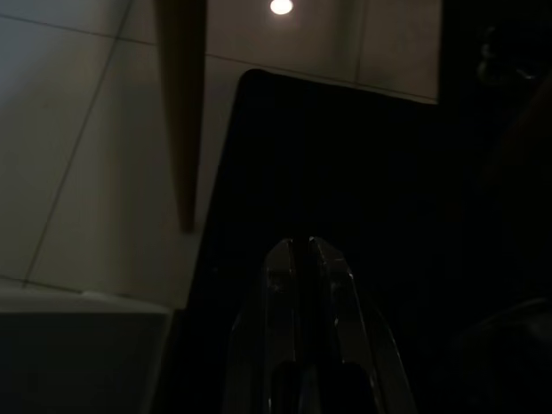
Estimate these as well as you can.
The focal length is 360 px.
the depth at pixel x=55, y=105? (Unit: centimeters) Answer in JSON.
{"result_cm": 77.9}

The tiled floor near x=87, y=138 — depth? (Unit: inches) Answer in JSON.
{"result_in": 30.0}

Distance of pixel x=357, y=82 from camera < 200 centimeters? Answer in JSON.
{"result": true}

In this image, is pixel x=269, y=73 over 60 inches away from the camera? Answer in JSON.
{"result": false}

